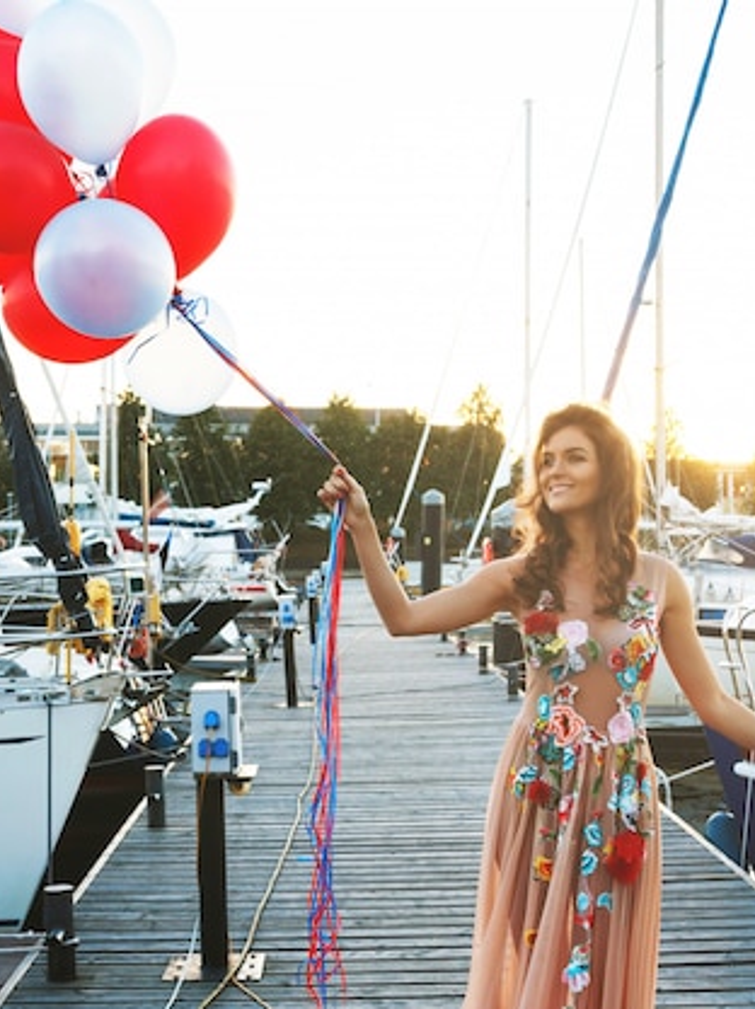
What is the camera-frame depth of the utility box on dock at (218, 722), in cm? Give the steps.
Opposite edges: (214, 681), (217, 774)
Physical span across the line of sight ≈ 34.8 cm
Apparent span = √((217 - 214)² + (774 - 681)²) = 93 px
Focal length ≈ 1180 px
Distance from the camera = focal length · physical span / apparent span = 1180 · 34.8 / 93 = 441.5 cm
